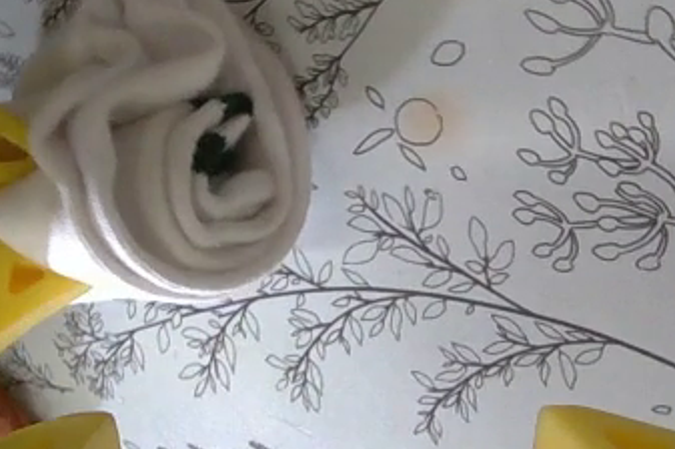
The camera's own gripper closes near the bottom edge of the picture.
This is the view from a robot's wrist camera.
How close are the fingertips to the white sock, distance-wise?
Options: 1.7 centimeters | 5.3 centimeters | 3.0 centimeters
5.3 centimeters
